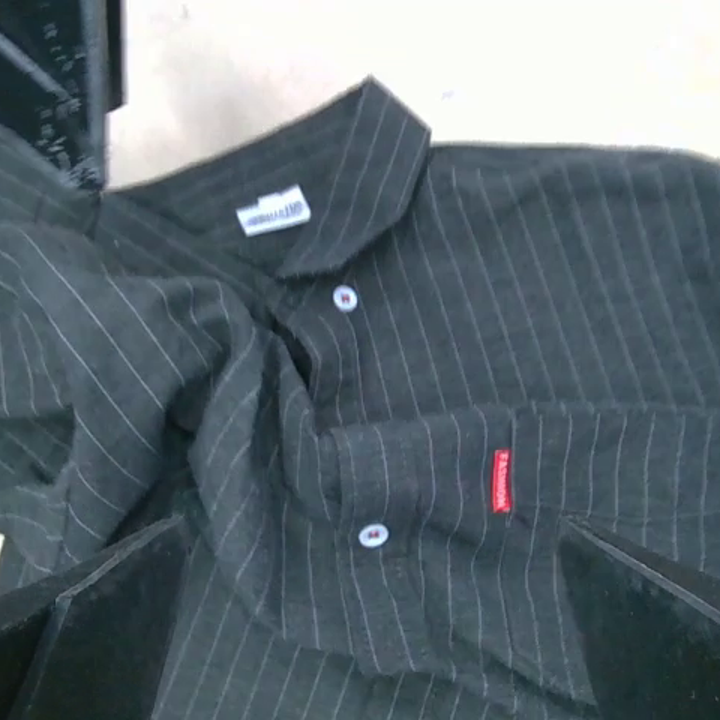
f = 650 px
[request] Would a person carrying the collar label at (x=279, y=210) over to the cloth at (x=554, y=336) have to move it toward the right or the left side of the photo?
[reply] right
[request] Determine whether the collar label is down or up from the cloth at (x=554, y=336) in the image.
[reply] up
